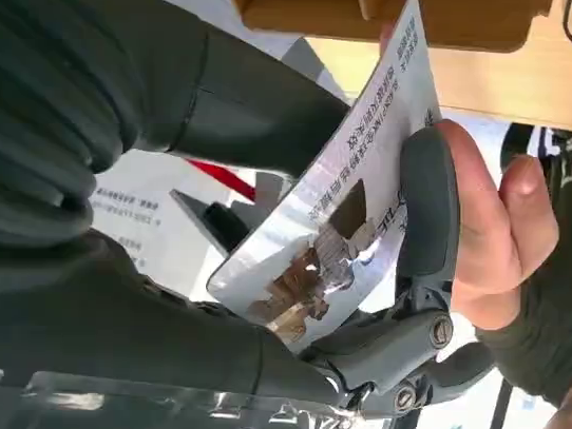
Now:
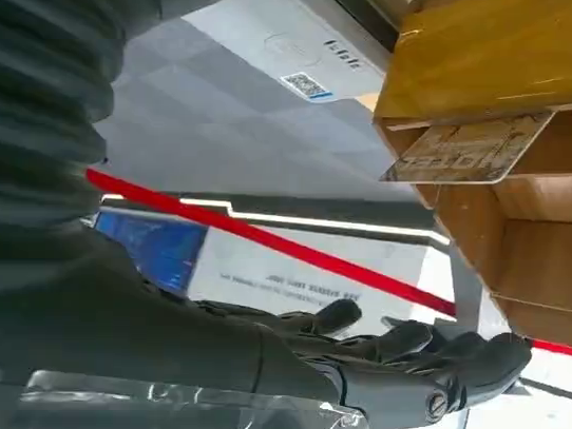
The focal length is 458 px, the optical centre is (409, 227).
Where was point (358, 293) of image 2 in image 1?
[157, 203]
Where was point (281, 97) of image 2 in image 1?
out of view
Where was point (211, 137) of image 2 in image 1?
out of view
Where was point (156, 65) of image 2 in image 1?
out of view
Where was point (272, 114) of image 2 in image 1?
out of view
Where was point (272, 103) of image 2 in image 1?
out of view
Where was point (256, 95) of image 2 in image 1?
out of view
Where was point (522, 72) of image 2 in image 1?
out of view
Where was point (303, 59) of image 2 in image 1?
out of view
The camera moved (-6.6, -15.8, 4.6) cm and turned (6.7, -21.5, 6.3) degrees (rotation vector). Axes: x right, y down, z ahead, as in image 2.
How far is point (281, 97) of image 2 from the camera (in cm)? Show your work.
In image 1: out of view, so can't triangulate
Estimated depth: about 225.6 cm
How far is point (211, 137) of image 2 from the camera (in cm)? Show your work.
In image 1: out of view, so can't triangulate
Estimated depth: about 310.5 cm
